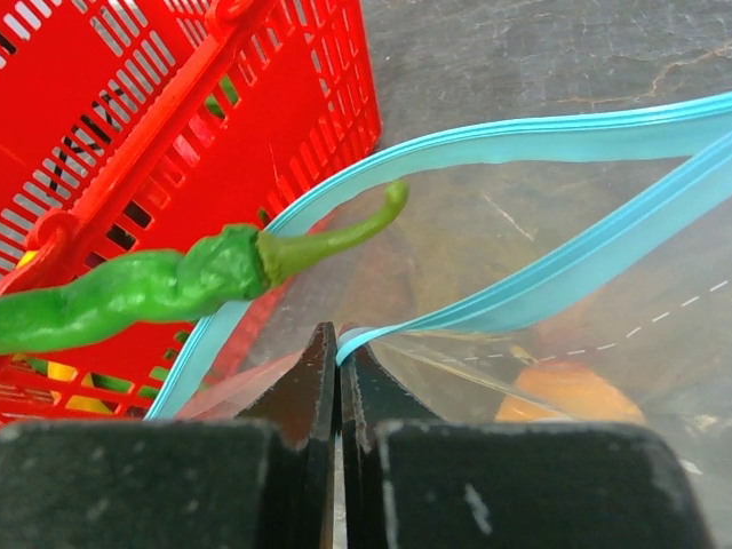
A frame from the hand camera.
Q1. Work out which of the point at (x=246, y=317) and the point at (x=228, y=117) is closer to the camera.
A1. the point at (x=228, y=117)

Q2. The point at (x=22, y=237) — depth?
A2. 19.3 inches

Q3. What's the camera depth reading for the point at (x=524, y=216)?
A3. 16.8 inches

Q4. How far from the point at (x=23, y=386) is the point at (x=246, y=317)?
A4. 8.0 inches

